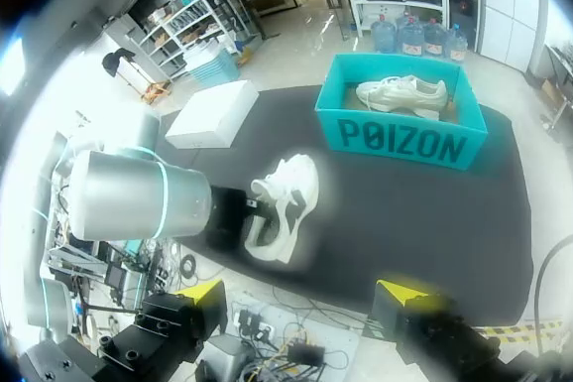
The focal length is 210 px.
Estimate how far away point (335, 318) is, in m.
1.031
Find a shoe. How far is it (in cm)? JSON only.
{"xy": [287, 190], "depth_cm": 49.1}
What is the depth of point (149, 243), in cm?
167.5
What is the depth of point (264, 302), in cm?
114.4
